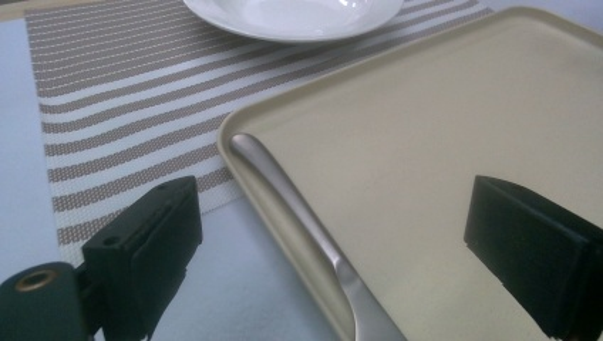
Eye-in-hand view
Question: Distance of the spot at pixel x=387, y=49 from the lens (inches)?
Answer: Depth: 11.4 inches.

Question: Distance of the spot at pixel x=49, y=246 from the lens (inches)?
Answer: Depth: 6.3 inches.

Question: Distance of the spot at pixel x=404, y=134 from the lens (inches)?
Answer: Depth: 8.7 inches.

Question: Distance of the spot at pixel x=208, y=273 from the lens (inches)?
Answer: Depth: 6.2 inches.

Question: Distance of the spot at pixel x=188, y=34 from the lens (inches)?
Answer: Depth: 11.4 inches.

